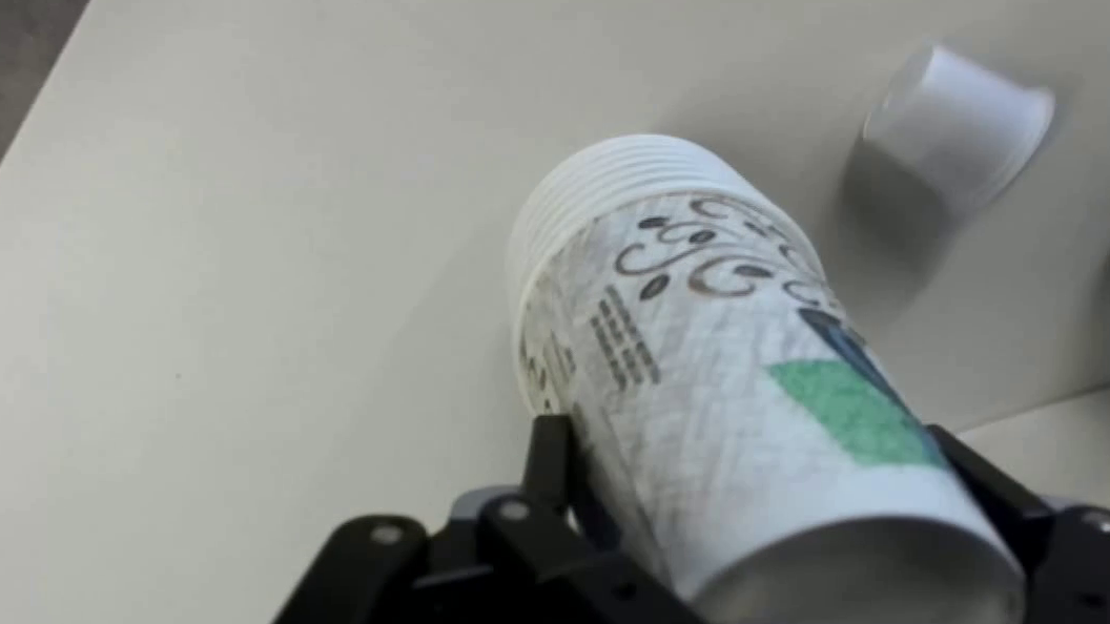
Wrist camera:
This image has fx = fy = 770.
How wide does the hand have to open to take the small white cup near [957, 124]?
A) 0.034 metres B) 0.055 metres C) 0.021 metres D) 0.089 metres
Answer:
B
